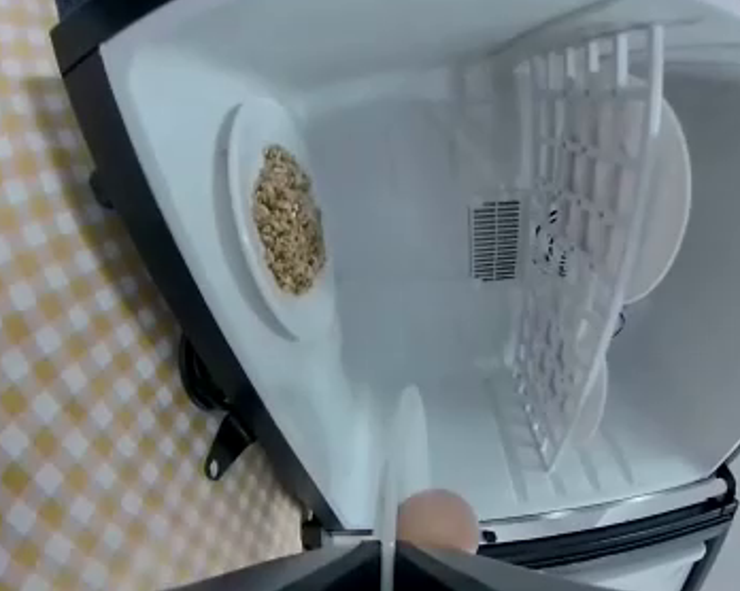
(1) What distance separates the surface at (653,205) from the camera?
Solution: Estimated at 5.4 in.
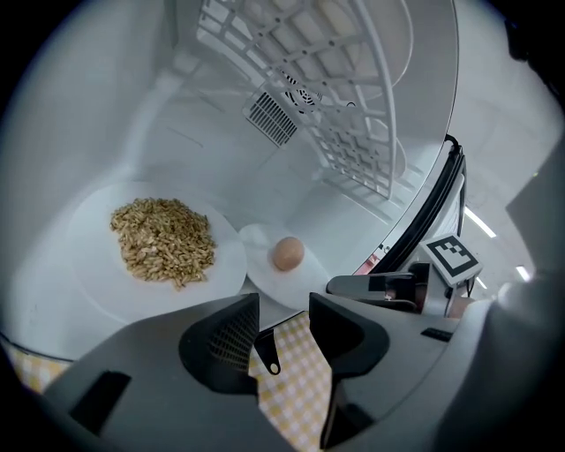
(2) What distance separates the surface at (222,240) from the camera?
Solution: Estimated at 5.2 in.
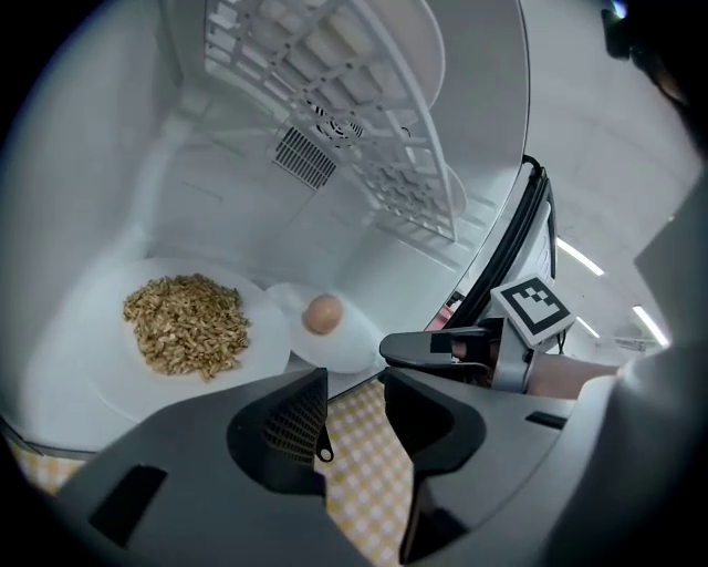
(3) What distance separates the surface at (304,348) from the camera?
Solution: Estimated at 5.7 in.
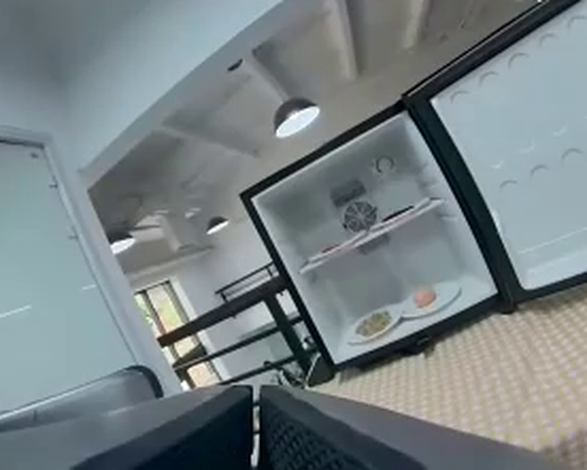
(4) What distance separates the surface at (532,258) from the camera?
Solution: Estimated at 20.2 in.
